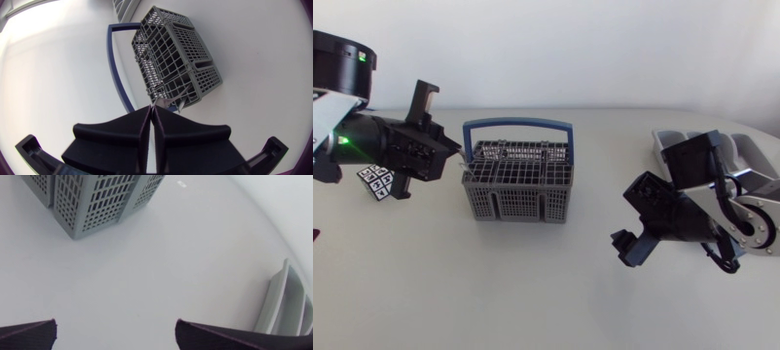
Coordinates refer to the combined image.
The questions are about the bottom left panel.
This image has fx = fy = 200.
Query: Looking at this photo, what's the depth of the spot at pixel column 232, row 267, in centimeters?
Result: 32.7 cm
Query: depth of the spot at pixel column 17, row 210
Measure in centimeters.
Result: 19.8 cm
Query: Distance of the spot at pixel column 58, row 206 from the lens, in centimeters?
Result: 19.4 cm
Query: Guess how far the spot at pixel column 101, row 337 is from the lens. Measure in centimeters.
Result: 17.8 cm
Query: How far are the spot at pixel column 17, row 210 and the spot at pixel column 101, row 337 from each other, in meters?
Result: 0.190 m
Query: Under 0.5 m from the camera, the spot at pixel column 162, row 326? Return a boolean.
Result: true
